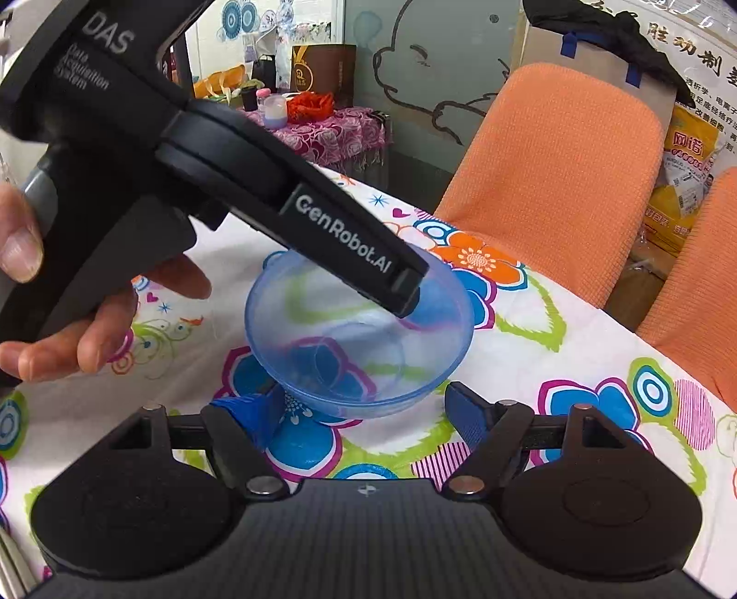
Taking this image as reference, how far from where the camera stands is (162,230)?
0.08m

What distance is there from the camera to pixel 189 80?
38.5 cm

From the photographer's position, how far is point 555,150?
0.50 metres

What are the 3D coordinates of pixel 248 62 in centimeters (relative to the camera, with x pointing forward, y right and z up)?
(168.0, -76.1, 149.8)

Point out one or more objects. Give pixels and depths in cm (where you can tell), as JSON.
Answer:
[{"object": "pink flowered cloth", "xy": [332, 134], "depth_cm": 108.9}, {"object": "clear blue plastic bowl", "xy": [359, 336]}]

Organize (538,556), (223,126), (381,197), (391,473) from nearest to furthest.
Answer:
1. (538,556)
2. (223,126)
3. (391,473)
4. (381,197)

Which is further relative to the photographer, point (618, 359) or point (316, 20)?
point (316, 20)

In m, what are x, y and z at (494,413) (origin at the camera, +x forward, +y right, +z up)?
(0.095, 0.038, -0.034)

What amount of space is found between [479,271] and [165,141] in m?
0.21

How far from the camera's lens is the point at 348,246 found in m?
0.09

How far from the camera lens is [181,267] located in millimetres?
131

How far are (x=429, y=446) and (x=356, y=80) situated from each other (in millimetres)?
1569

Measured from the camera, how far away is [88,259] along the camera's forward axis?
0.07 metres

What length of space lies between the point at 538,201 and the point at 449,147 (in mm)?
790

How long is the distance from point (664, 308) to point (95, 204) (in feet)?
2.30

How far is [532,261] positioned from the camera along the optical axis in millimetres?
604

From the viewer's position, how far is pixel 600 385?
0.551 ft

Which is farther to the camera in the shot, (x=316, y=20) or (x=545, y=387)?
(x=316, y=20)
